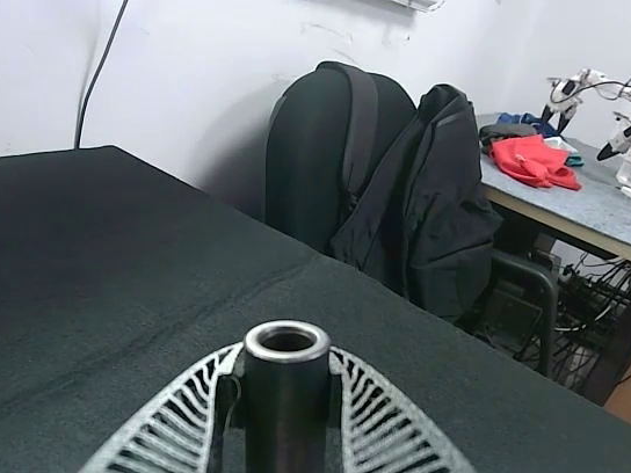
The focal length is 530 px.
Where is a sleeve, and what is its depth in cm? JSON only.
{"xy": [284, 417], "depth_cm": 11.7}
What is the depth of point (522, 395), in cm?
38.0
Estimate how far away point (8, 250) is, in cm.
39.5
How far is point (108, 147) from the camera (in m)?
0.621
